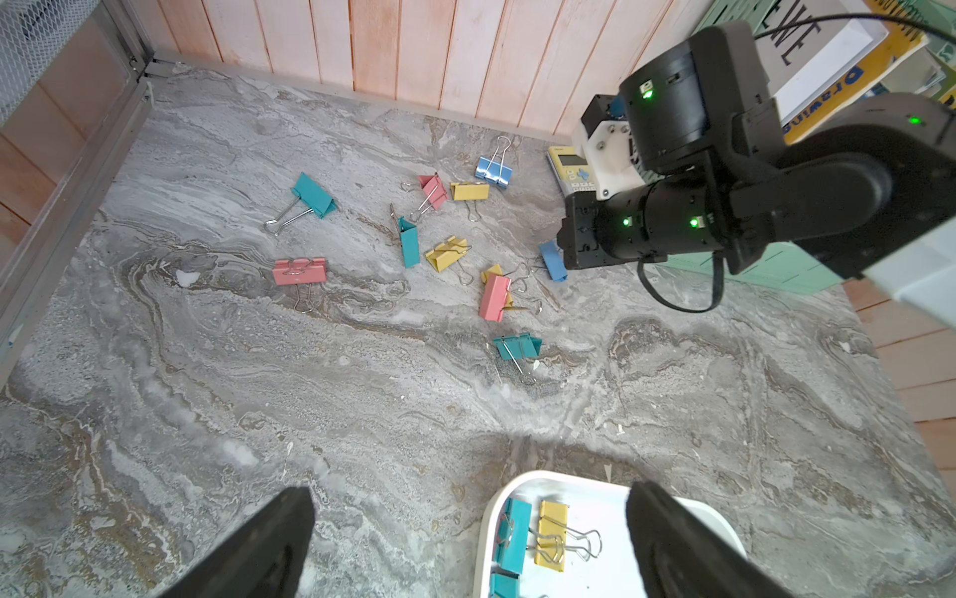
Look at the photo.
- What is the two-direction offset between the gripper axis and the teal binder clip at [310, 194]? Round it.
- left: 0.19 m; up: 0.02 m
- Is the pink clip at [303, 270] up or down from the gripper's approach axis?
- down
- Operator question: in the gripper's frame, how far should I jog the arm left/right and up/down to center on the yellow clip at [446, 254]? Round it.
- left: 0.03 m; down: 0.04 m
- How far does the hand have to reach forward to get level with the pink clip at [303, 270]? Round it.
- approx. 0.27 m
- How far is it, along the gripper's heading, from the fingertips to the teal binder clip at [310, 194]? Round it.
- approx. 0.36 m
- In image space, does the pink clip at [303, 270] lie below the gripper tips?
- no
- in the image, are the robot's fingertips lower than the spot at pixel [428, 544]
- no
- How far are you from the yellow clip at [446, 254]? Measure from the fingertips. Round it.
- approx. 0.33 m
